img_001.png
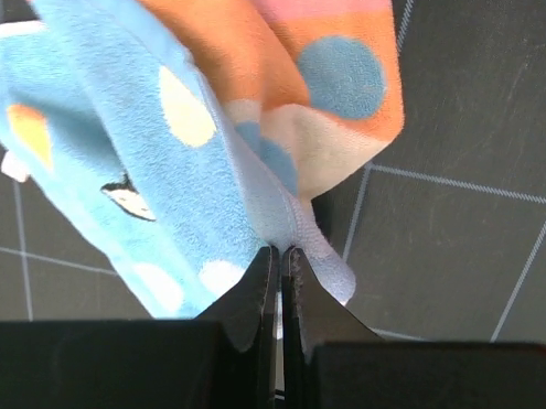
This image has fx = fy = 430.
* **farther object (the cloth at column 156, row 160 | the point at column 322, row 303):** the cloth at column 156, row 160
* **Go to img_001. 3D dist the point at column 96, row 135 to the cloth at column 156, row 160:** 2.3 in
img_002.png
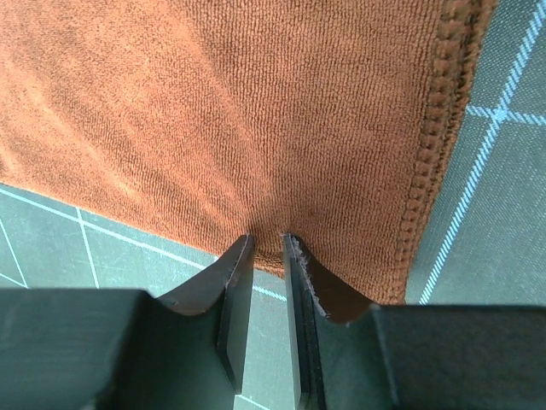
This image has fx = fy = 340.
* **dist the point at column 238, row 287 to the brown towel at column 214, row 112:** 2.8 in
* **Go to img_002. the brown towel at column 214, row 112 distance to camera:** 5.1 in
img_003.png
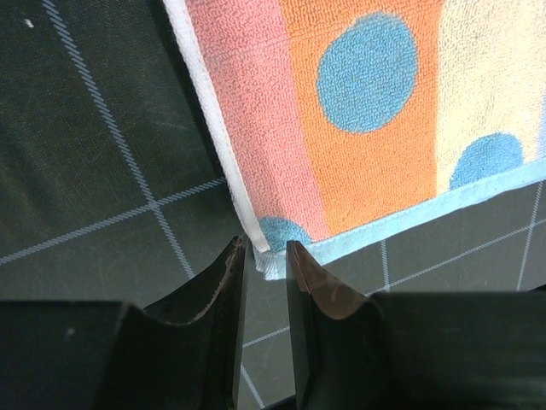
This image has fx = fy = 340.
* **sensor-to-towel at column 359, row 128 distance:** 5.6 in
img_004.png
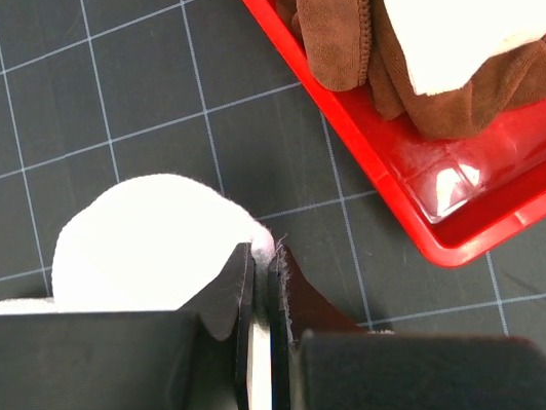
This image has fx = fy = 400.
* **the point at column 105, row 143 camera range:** 15.7 in
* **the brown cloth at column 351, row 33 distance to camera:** 9.1 in
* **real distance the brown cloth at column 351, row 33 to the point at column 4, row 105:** 15.2 in
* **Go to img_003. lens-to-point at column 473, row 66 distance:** 5.6 in
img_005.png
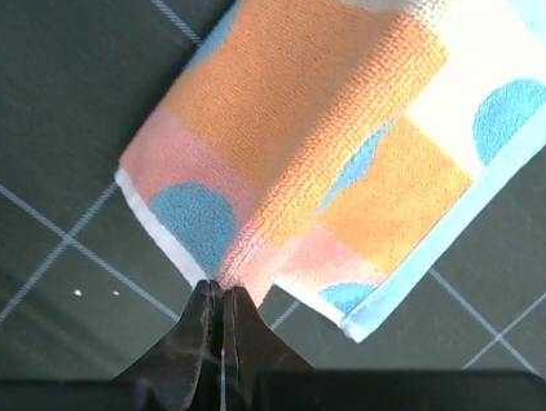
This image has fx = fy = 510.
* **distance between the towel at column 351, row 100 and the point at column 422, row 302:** 6.8 in
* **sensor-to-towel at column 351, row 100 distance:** 5.4 in
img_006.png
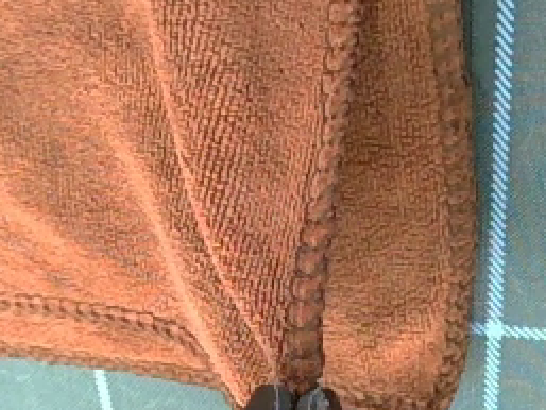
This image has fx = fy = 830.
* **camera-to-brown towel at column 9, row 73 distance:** 7.3 in
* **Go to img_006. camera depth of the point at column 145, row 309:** 7.8 in
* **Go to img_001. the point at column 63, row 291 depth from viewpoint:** 12.2 in
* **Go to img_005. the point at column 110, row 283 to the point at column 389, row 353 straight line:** 6.2 in
